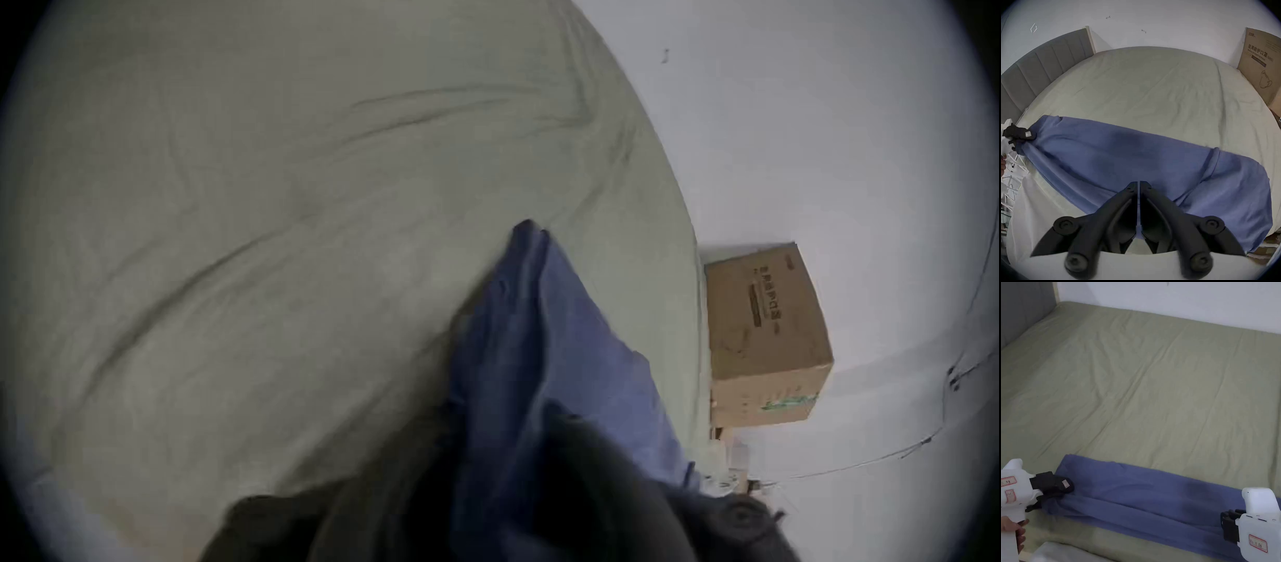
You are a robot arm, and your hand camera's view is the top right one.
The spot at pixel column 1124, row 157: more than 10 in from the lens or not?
No.

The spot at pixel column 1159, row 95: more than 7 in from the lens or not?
Yes.

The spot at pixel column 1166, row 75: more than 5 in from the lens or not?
Yes.

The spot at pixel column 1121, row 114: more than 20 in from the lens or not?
No.

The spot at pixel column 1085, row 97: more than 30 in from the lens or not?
No.

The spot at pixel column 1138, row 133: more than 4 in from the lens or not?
Yes.

